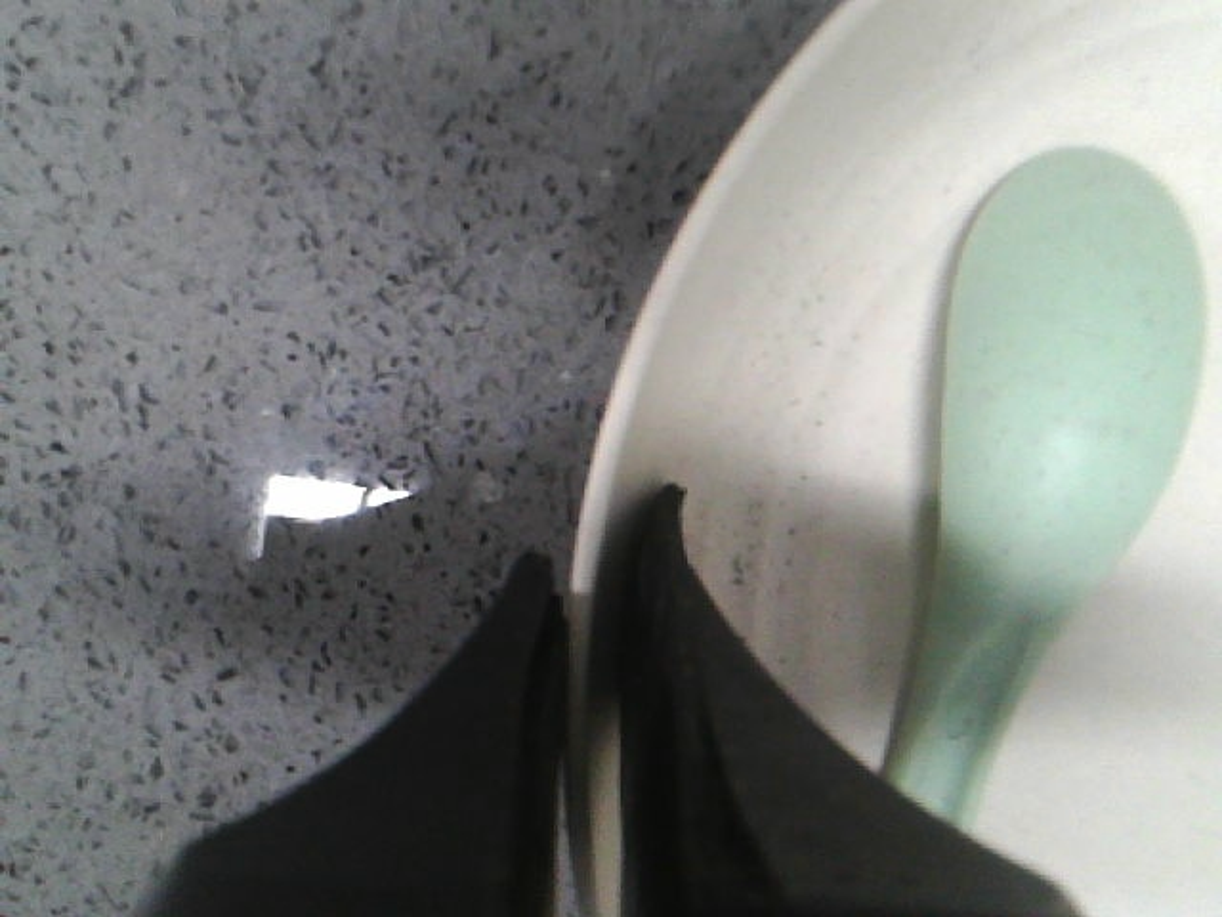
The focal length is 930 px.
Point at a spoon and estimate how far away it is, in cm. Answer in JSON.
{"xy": [1075, 325], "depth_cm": 14.4}
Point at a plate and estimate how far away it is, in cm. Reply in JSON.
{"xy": [774, 392], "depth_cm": 14.1}
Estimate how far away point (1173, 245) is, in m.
0.144
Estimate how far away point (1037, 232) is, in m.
0.143
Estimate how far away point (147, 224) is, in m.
0.143
